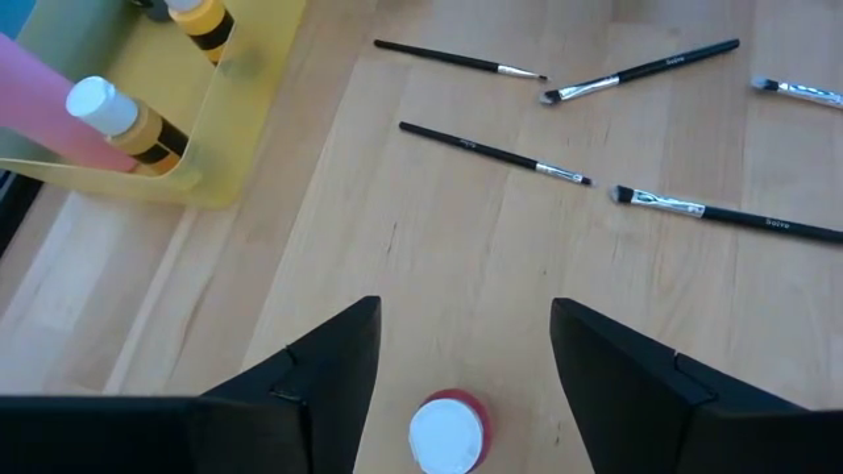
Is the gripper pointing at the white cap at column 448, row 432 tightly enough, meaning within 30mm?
No.
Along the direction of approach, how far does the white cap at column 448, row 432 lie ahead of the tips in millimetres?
Around 25mm.
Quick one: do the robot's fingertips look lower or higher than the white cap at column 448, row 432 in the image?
Higher.
